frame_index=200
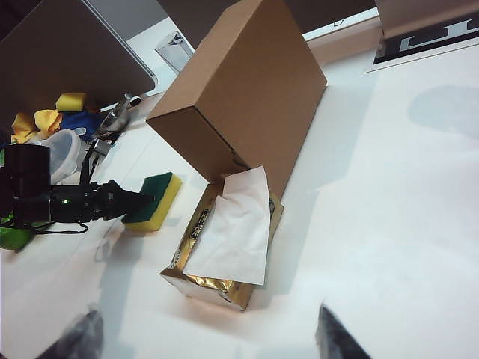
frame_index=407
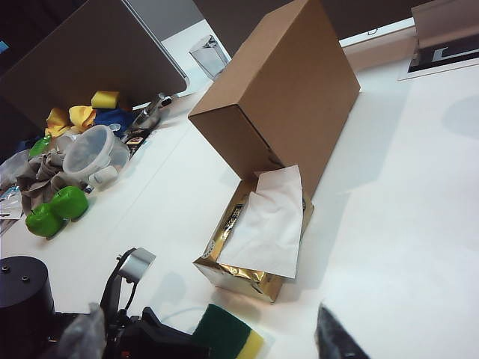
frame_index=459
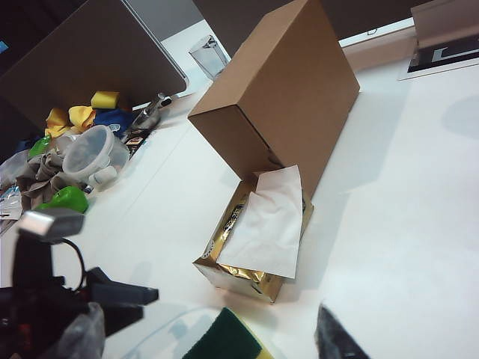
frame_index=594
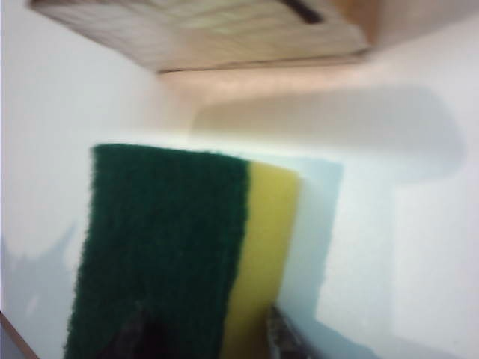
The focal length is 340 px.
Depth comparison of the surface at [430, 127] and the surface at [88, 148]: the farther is the surface at [88, 148].
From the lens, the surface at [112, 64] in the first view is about 93.3 cm away.
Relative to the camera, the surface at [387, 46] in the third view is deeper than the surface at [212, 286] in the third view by 15.7 cm.
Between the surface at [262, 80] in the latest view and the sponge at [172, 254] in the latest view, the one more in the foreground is the sponge at [172, 254] in the latest view.
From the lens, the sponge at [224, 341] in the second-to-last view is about 34.7 cm away.
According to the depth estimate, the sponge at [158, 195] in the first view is 56.9 cm from the camera.
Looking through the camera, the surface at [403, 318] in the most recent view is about 8.1 cm away.
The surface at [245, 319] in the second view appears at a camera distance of 38.4 cm.
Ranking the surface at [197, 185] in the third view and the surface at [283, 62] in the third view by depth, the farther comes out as the surface at [197, 185] in the third view.
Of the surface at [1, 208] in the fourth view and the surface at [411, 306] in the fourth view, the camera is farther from the surface at [1, 208] in the fourth view.
